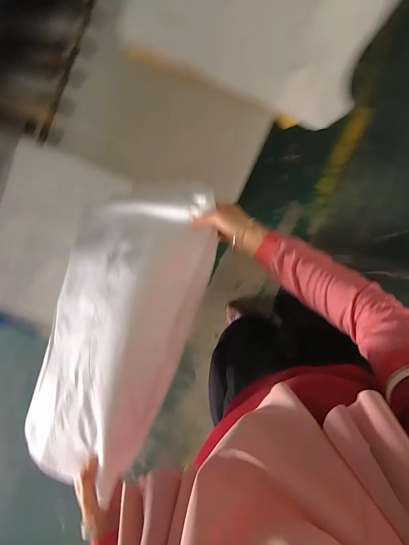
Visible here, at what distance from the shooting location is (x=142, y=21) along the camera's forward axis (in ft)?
2.287

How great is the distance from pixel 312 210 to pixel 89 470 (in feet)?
4.086

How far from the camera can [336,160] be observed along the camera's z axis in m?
1.305

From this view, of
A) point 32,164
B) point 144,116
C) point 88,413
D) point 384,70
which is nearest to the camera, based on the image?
point 88,413

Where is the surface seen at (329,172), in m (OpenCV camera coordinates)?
(0.613, -0.492, 1.333)

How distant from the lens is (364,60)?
4.083 feet

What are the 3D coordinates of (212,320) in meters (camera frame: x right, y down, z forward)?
(0.043, 0.248, 1.389)

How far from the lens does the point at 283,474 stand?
0.172 metres

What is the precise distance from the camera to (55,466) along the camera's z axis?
0.420 m

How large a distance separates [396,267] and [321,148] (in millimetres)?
662

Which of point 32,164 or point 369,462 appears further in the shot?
point 32,164

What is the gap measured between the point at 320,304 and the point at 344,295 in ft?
0.137

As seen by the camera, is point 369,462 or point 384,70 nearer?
point 369,462

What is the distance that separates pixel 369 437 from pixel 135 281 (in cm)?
36.2

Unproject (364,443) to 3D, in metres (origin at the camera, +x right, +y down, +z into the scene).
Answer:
(0.102, 0.109, 0.173)

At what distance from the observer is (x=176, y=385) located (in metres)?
1.423

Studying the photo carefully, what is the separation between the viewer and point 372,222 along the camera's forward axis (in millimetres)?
1294

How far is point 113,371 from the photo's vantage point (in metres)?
0.423

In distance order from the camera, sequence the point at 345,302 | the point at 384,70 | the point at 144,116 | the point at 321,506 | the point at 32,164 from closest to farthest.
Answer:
the point at 321,506 < the point at 345,302 < the point at 32,164 < the point at 144,116 < the point at 384,70

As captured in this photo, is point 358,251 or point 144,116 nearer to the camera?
point 144,116

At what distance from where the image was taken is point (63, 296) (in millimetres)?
568

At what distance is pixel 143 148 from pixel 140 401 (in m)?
0.673

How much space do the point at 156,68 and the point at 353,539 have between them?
89.7 centimetres
